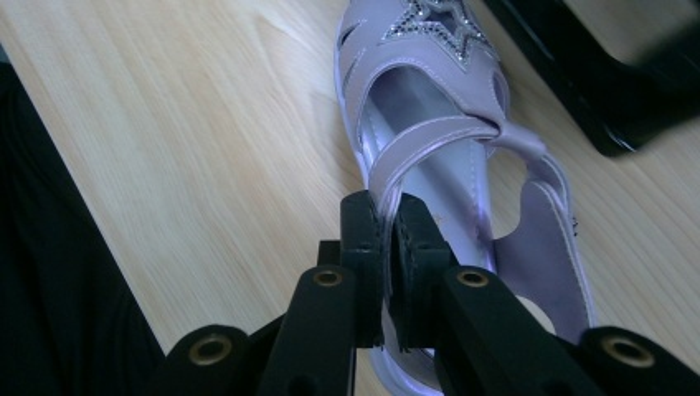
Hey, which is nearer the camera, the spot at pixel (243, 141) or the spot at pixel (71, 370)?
the spot at pixel (243, 141)
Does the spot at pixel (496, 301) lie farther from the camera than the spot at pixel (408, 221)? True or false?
false
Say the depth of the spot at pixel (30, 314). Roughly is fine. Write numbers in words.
two hundred thirty-five millimetres
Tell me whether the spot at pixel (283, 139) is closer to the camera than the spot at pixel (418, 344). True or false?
false
